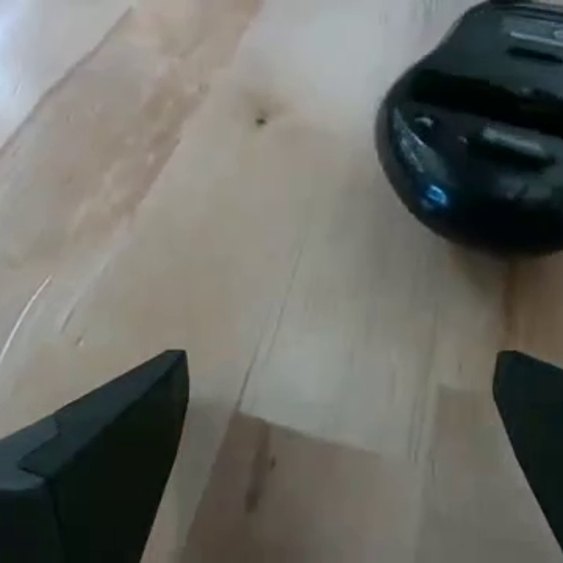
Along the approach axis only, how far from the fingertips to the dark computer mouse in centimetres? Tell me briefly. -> Roughly 2.3 cm ahead of the tips.
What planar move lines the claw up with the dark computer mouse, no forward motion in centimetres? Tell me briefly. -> Translate 4.1 cm right and 4.9 cm up.
